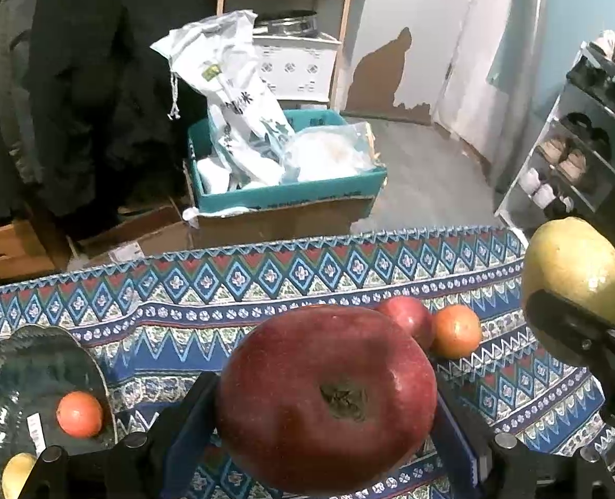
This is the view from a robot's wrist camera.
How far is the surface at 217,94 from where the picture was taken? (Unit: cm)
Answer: Approximately 47.2 centimeters.
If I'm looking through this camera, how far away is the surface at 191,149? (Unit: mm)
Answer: About 561 millimeters from the camera.
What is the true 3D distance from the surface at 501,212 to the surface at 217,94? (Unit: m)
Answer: ~1.263 meters
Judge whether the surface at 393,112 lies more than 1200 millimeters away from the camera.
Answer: Yes.
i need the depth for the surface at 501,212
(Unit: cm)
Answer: Somewhere near 122.9 centimeters.
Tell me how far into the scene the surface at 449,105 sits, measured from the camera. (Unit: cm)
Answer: Roughly 168.3 centimeters.
